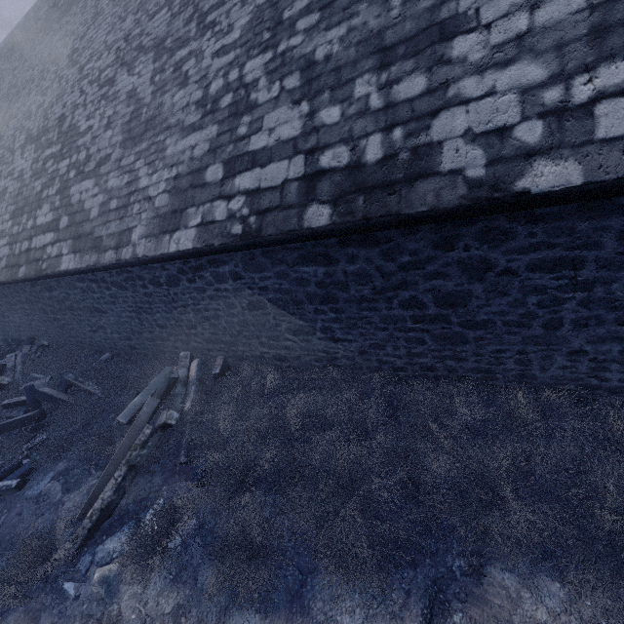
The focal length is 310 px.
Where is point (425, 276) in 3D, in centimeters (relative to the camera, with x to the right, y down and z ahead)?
(126, -39, 346)

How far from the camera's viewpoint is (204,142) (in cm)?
460

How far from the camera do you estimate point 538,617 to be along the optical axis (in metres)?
2.58

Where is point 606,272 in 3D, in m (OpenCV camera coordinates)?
(2.60, -0.35, 2.75)

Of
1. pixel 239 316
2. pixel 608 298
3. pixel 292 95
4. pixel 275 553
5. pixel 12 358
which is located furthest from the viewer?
pixel 12 358

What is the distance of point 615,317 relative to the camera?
2.96 meters

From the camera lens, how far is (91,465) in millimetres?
5555

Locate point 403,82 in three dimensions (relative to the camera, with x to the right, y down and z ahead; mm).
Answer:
(912, -2297, 3121)

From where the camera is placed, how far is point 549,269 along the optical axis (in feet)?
9.58

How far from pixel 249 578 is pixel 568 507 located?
10.5 ft

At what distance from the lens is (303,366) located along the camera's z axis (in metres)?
5.49

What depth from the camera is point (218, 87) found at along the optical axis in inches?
184

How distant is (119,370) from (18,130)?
8.02 m

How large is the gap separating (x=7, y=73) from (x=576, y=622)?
61.3 ft

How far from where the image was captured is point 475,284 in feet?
10.8

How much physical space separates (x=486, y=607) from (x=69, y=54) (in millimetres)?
13463

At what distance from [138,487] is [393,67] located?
6.60 meters

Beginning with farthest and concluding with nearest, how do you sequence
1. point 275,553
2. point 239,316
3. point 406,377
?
point 239,316
point 406,377
point 275,553

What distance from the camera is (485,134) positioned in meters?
2.68

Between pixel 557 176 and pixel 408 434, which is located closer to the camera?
pixel 557 176

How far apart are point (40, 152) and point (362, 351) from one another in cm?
955

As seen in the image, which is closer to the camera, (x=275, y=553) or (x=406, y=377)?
(x=275, y=553)

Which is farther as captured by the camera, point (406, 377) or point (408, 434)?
point (406, 377)
